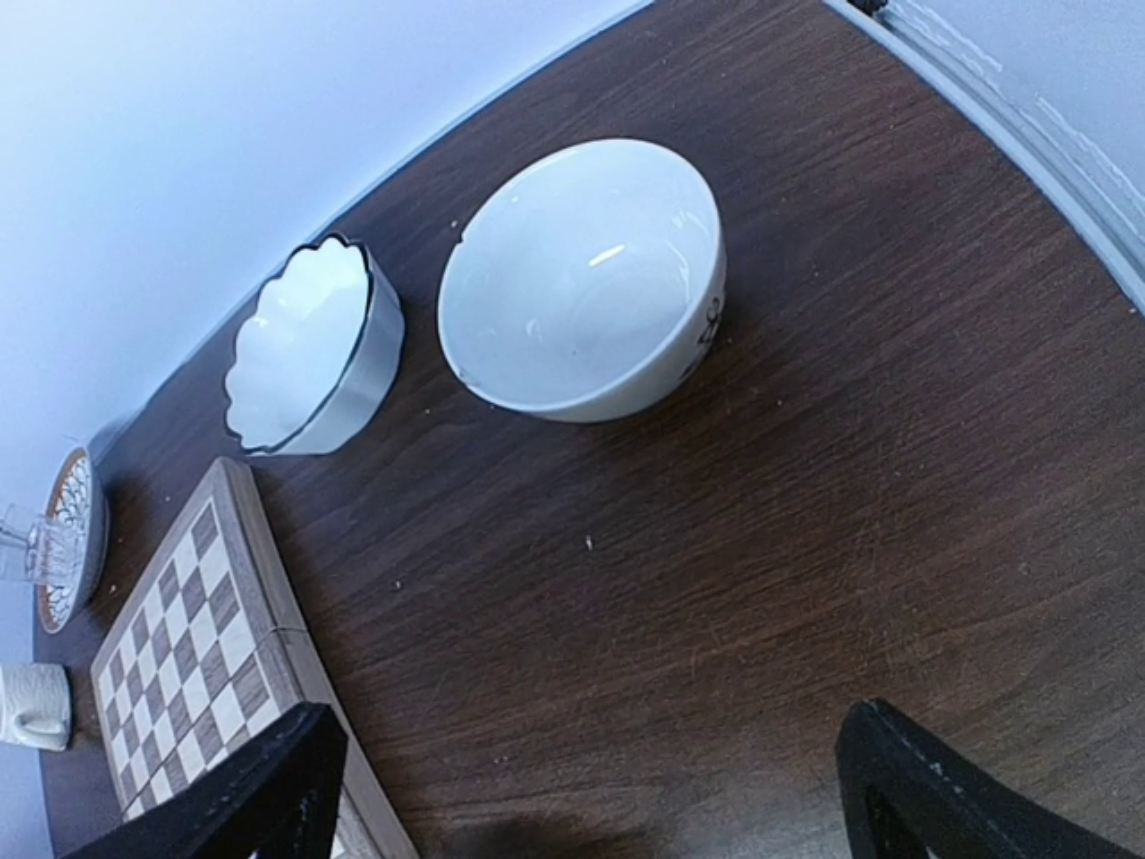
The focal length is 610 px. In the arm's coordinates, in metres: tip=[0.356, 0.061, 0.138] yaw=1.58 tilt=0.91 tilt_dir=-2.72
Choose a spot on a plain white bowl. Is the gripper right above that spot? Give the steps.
Plain white bowl: at (312, 374)
Spot straight below the gripper: (756, 696)
Offset right in the image ≈ -0.252 m
Offset up in the image ≈ 0.185 m
Image right, in the arm's axes = (cos(yaw), sin(yaw)) = (cos(1.58), sin(1.58)) = (-0.009, 1.000)
Image up, in the arm's axes = (-sin(yaw), cos(yaw)) = (-1.000, -0.009)
Move = offset right · image right + offset up · image up = -0.252 · (-0.009, 1.000) + 0.185 · (-1.000, -0.009) = (-0.183, -0.254) m
New position = tip + move = (0.356, 0.061) + (-0.183, -0.254) = (0.173, -0.193) m
Distance to move = √((-0.183)² + (-0.254)²) = 0.313 m
Lined up (within 0.02 m)? 0.313 ≥ 0.02, so no
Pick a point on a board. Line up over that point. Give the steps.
Board: at (208, 654)
Spot straight below the gripper: (756, 696)
Offset right in the image ≈ -0.314 m
Offset up in the image ≈ 0.006 m
Image right, in the arm's axes = (cos(yaw), sin(yaw)) = (cos(1.58), sin(1.58)) = (-0.009, 1.000)
Image up, in the arm's axes = (-sin(yaw), cos(yaw)) = (-1.000, -0.009)
Move = offset right · image right + offset up · image up = -0.314 · (-0.009, 1.000) + 0.006 · (-1.000, -0.009) = (-0.003, -0.314) m
New position = tip + move = (0.356, 0.061) + (-0.003, -0.314) = (0.353, -0.253) m
Distance to move = √((-0.003)² + (-0.314)²) = 0.314 m
Lined up already (within 0.02 m)? 0.314 ≥ 0.02, so no
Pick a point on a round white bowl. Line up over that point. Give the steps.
Round white bowl: at (582, 299)
Spot straight below the gripper: (756, 696)
Offset right in the image ≈ -0.053 m
Offset up in the image ≈ 0.165 m
Image right, in the arm's axes = (cos(yaw), sin(yaw)) = (cos(1.58), sin(1.58)) = (-0.009, 1.000)
Image up, in the arm's axes = (-sin(yaw), cos(yaw)) = (-1.000, -0.009)
Move = offset right · image right + offset up · image up = -0.053 · (-0.009, 1.000) + 0.165 · (-1.000, -0.009) = (-0.165, -0.054) m
New position = tip + move = (0.356, 0.061) + (-0.165, -0.054) = (0.191, 0.007) m
Distance to move = √((-0.165)² + (-0.054)²) = 0.174 m
Lined up already (within 0.02 m)? 0.174 ≥ 0.02, so no
